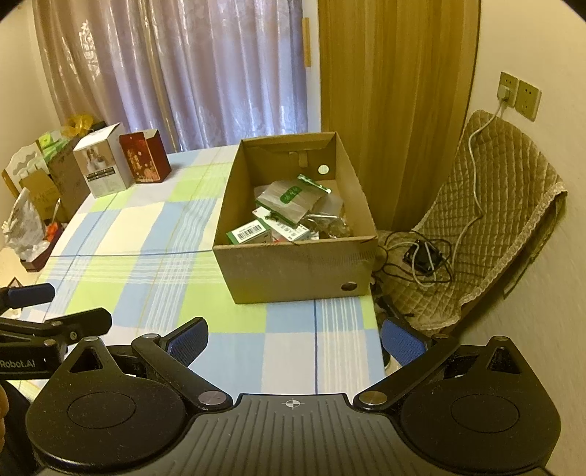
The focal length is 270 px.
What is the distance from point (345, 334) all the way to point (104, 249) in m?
0.56

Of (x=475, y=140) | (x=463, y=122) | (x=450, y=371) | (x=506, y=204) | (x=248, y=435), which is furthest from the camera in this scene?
(x=463, y=122)

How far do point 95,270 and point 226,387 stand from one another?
16.21 inches

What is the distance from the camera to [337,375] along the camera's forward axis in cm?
33.9

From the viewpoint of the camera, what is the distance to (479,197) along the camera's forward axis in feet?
2.04

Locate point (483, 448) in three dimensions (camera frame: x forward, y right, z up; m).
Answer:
(0.033, 0.038, -0.038)

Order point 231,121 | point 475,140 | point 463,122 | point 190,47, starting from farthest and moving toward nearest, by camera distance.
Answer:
1. point 231,121
2. point 190,47
3. point 463,122
4. point 475,140

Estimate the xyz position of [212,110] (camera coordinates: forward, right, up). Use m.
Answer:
(1.492, -0.494, 0.890)

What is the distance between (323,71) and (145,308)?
0.73m

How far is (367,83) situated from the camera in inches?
26.11

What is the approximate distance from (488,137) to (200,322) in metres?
0.80

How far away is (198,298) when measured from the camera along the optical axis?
1.450 feet

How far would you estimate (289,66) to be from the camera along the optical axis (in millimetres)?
1284

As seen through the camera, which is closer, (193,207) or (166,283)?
(166,283)

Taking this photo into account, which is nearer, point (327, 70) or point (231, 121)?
point (327, 70)

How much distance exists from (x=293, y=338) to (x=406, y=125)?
0.75 metres

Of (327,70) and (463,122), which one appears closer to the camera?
(327,70)

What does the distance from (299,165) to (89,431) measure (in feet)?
2.03

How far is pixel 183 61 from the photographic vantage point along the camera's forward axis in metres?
1.22

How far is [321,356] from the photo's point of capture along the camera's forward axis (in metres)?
0.36

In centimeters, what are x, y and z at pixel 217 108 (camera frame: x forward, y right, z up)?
(149.4, -46.0, 90.4)

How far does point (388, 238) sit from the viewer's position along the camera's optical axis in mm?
935

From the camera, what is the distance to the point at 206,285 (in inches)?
18.11
